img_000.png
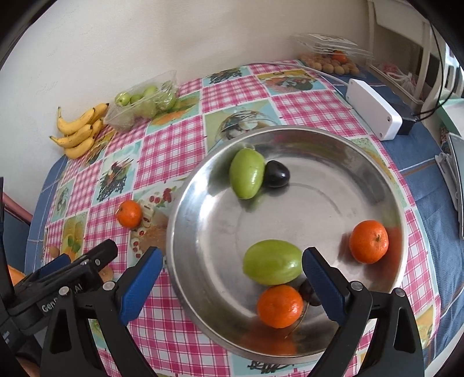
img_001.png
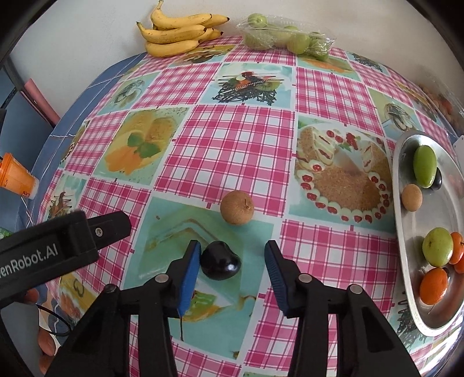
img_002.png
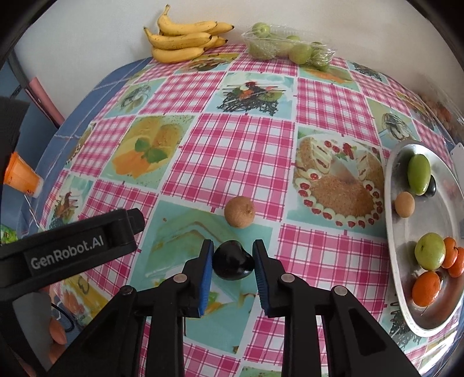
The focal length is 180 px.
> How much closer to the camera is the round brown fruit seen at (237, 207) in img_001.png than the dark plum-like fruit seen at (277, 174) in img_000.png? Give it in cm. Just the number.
5.5
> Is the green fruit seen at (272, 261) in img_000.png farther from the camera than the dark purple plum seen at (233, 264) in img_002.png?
Yes
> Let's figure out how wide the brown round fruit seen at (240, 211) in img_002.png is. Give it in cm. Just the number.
2.4
